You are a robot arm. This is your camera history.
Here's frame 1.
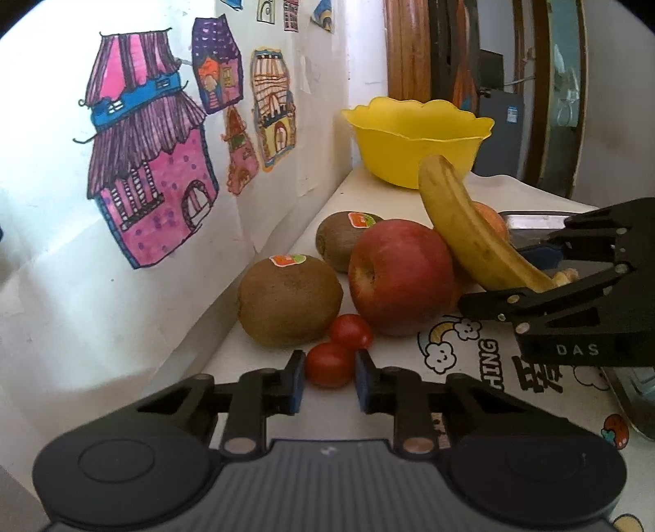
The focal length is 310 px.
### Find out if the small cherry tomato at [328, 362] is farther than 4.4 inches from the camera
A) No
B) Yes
B)

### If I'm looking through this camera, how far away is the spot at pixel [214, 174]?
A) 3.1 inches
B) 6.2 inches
B)

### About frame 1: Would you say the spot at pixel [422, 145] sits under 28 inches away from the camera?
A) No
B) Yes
B)

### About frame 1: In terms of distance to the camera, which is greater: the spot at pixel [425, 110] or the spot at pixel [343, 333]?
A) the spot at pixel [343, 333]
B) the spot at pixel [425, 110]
B)

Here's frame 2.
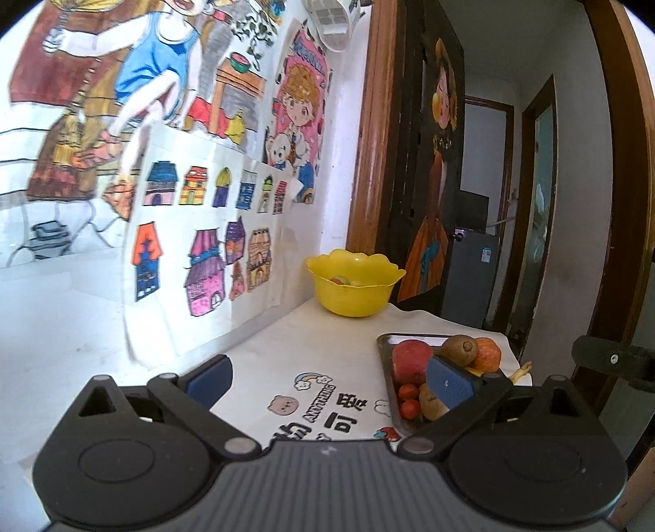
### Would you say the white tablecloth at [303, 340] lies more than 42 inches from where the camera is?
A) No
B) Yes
A)

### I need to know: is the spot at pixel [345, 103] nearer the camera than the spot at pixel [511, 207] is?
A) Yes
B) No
A)

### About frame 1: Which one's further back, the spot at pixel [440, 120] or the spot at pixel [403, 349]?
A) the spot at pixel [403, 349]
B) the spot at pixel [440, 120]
B)

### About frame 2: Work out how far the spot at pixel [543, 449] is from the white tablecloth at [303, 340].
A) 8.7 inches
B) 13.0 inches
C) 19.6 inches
C)

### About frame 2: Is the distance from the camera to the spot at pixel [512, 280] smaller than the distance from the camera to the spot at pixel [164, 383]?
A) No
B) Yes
A)

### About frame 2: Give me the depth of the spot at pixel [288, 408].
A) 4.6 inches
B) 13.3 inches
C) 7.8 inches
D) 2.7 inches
B)

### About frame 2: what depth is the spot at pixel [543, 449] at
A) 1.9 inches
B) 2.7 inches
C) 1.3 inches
A)

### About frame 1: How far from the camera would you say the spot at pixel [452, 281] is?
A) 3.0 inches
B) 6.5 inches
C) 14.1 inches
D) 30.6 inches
B)

